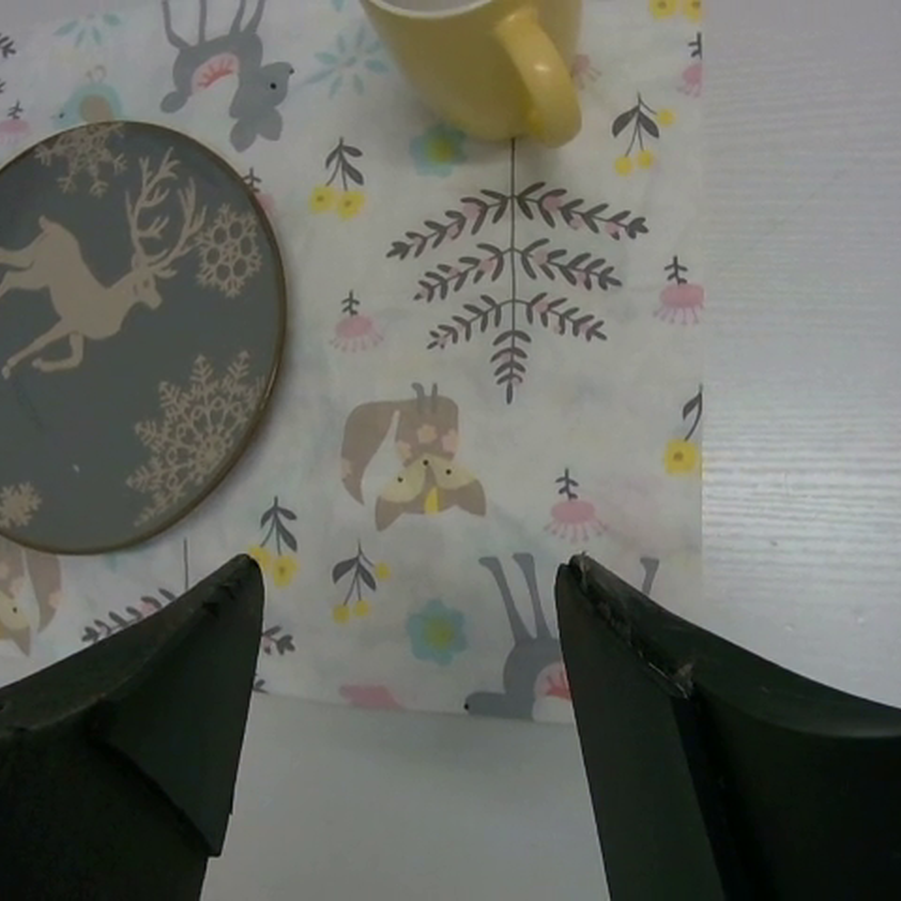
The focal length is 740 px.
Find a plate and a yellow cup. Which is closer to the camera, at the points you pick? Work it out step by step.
Plate: at (98, 338), depth ≈ 36.8 cm
Yellow cup: at (487, 64), depth ≈ 25.3 cm
Depths: 25.3 < 36.8
Closer to the camera: yellow cup
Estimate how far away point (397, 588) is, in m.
0.320
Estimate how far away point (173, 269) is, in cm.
35.8
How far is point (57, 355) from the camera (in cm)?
37.3
